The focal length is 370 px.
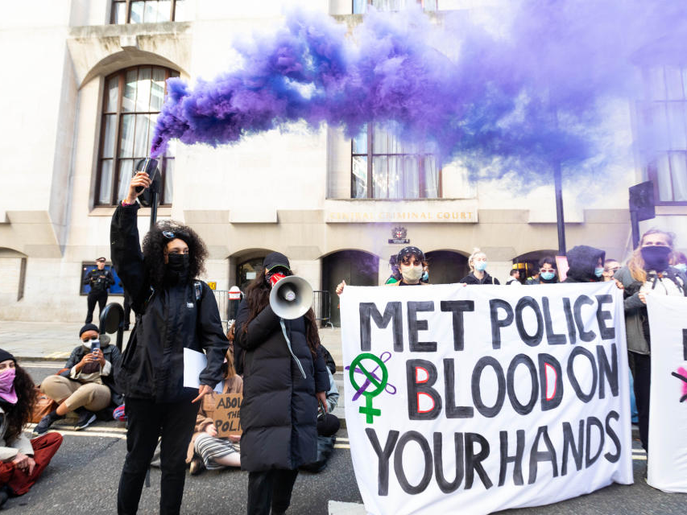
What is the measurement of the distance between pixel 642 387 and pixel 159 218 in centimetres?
1369

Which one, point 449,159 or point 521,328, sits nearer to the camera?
point 521,328

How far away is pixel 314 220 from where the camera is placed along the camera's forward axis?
12.2 m

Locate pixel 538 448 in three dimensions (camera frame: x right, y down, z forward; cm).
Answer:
(136, 133, 259)

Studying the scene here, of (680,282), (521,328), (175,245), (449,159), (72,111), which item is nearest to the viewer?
(175,245)

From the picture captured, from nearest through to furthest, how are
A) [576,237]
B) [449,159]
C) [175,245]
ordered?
[175,245] → [449,159] → [576,237]

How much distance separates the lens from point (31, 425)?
4132 millimetres

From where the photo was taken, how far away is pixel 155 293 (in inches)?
88.6

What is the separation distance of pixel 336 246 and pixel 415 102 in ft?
20.6

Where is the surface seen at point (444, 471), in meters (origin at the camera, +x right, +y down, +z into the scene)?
(0.67, 1.42, 2.45)

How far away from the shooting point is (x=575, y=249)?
3597mm

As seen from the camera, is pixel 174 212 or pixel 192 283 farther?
pixel 174 212

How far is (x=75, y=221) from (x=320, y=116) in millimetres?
11626

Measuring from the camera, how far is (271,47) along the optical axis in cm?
642

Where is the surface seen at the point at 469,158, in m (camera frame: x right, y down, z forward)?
(2.79, -2.18, 8.19)

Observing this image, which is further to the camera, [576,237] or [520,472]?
[576,237]

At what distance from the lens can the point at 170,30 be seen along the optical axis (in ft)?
42.5

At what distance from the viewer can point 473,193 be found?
38.6ft

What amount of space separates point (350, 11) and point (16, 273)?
49.1ft

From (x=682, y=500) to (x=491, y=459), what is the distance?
4.80 feet

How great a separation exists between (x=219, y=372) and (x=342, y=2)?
45.3 feet

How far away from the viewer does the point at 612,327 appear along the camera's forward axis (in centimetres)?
297

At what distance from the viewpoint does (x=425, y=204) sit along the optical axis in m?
11.8
